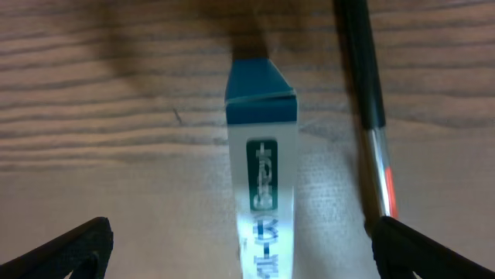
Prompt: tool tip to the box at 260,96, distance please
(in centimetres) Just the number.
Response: 5.2

